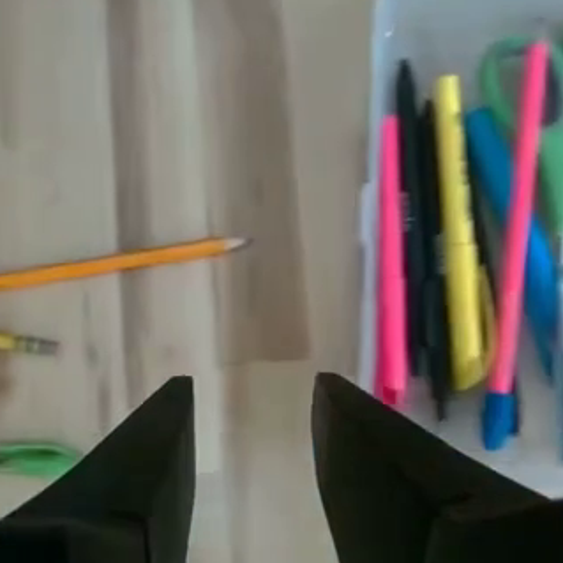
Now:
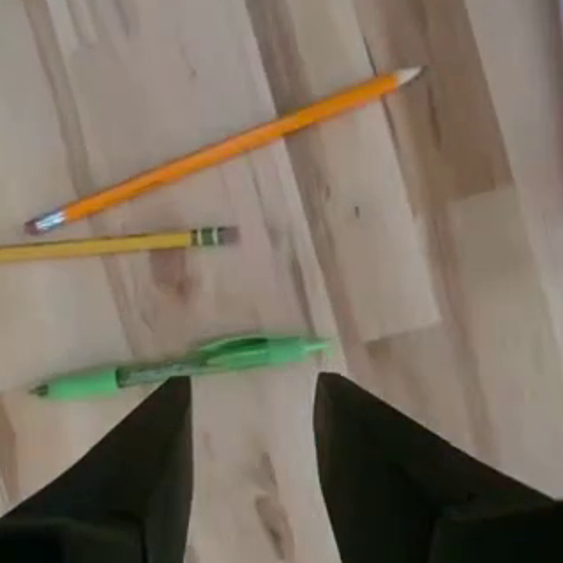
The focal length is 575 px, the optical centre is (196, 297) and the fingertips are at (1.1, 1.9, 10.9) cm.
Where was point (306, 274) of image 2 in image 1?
[112, 399]
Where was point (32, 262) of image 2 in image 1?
out of view
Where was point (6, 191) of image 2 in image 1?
out of view
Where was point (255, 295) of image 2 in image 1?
[62, 409]
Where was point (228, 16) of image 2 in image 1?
[96, 156]
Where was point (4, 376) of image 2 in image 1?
out of view
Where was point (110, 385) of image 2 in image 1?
out of view
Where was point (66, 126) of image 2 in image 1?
out of view
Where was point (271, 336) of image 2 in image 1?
[67, 451]
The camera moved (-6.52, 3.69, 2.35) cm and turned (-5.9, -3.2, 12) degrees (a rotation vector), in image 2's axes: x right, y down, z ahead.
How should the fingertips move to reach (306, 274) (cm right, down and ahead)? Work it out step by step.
Match in image 1: (112, 399)
Lens distortion: small
Without the rotation = (112, 399) rotated by (5.9, 3.2, -12) degrees = (162, 350)
Shift in x = 162 - 306 = -144 px
Pixels from centre = 162 - 196 = -34 px
Depth = (focal length * move right - pixels from centre * move ahead) / shift = (575 * (-6.52) - (-34) * 2.35) / (-144) = (-3749 - (-79.9)) / (-144) = -3669.1 / (-144) = 25.5 cm
Right of the camera = (x - centre x) * depth / focal length = (306 - 196) * 25.5 / 575 = 4.9 cm
Down from the camera = (y - centre y) * depth / focal length = (274 - 297) * 25.5 / 575 = -1.0 cm
From the fingertips = (right, down, depth) - fingertips = (4.9, -1.0, 25.5) - (1.1, 1.9, 10.9) = (3.8, -2.9, 14.6) cm
Between the fingers? no
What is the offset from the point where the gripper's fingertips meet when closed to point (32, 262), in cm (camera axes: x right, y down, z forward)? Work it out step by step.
Match in image 1: out of view, so can't triangulate
Depth: about 27.3 cm
Right of the camera = (x - centre x) * depth / focal length = (32 - 196) * 27.3 / 575 = -7.8 cm
Down from the camera = (y - centre y) * depth / focal length = (262 - 297) * 27.3 / 575 = -1.7 cm
From the fingertips = (right, down, depth) - fingertips = (-7.8, -1.7, 27.3) - (1.1, 1.9, 10.9) = (-8.9, -3.6, 16.4) cm
Between the fingers? no
